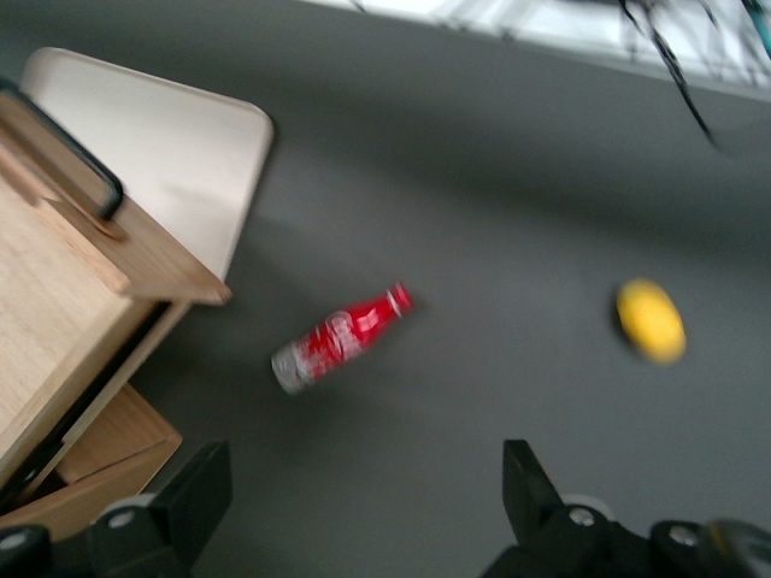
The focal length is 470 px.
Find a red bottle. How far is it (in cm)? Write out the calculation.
Position in the image: (340, 340)
Edges: (276, 378), (409, 295)
Span in the image = sqrt((409 - 276)^2 + (378 - 295)^2) = 157 px
Physical span ≈ 19.9 cm
Depth = focal length * physical span / span in the image = 470 * 19.9 / 157 = 59.6 cm
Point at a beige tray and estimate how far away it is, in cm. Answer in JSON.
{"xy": [168, 146], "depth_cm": 62.5}
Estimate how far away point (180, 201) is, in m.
0.625
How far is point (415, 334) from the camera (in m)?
0.582
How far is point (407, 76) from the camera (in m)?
0.578
